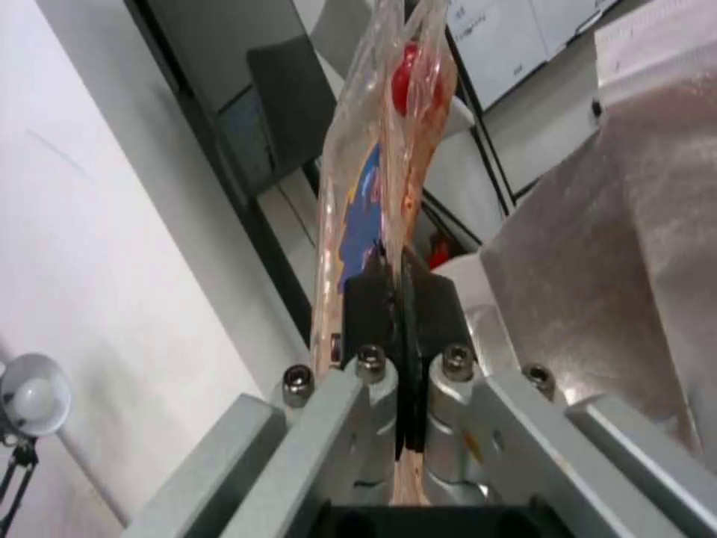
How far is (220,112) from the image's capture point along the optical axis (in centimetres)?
69.7

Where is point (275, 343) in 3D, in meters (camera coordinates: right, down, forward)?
(-0.208, 0.131, 0.891)

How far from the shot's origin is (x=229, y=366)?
775 mm

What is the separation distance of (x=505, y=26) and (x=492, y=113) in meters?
0.428

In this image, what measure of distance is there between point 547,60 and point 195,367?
7.994 feet

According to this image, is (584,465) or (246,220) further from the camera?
(246,220)

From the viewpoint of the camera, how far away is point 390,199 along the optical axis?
0.440 ft

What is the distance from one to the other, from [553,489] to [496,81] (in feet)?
8.632

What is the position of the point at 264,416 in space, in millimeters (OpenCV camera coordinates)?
(-21, 23, 78)

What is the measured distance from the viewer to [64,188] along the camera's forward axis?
0.718 metres

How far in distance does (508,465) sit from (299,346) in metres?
0.924

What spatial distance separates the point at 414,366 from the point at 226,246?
80.7cm

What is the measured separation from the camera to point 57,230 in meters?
0.747

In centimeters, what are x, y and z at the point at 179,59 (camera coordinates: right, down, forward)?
(-32.0, -28.2, 63.8)

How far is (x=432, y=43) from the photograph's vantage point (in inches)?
5.30

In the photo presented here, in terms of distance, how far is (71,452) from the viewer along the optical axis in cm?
91.4

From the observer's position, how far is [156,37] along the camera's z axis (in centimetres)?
63.4

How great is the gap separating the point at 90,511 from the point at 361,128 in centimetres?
114.3

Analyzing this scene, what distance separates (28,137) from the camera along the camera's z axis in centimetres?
69.8

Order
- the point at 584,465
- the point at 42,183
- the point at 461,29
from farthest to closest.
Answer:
the point at 461,29
the point at 42,183
the point at 584,465

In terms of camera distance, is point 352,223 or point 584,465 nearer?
point 584,465

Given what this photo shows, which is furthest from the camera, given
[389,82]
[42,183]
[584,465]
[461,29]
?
[461,29]

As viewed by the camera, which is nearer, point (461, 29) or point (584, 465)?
point (584, 465)
